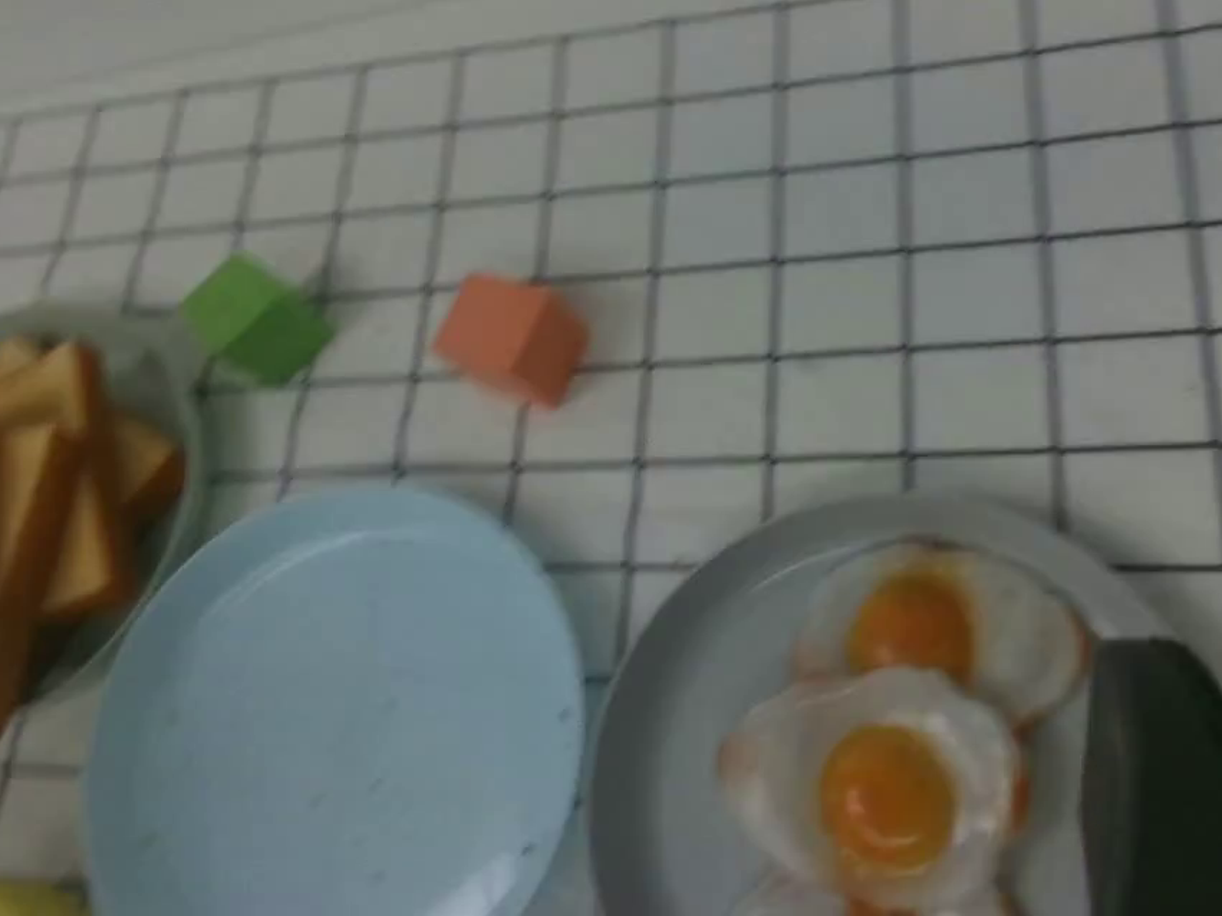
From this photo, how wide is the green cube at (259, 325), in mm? 49 mm
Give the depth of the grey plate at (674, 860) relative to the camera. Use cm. 39.5 cm
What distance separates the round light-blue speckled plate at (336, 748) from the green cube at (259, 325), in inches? 6.4 in
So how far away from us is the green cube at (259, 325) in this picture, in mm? 497 mm
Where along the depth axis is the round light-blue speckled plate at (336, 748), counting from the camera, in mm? 446 mm
